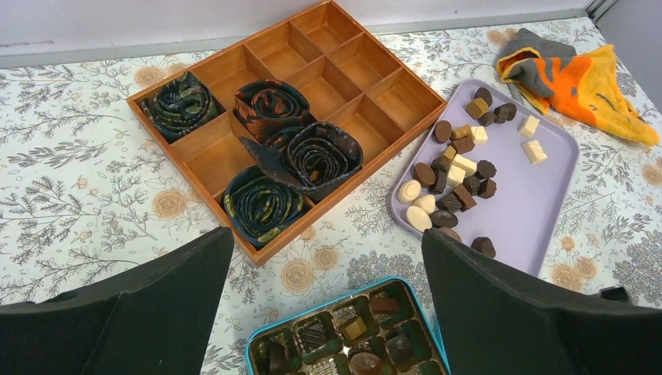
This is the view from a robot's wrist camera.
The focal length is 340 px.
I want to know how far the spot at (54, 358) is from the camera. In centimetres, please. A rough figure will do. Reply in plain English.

Roughly 6cm.

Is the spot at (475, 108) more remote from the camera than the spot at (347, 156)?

yes

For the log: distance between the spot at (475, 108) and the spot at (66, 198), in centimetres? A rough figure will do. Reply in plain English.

Just about 57cm.

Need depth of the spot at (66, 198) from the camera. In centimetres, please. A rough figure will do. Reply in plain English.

Depth: 39cm.

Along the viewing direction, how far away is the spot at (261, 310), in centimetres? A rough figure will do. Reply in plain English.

Looks like 38cm.

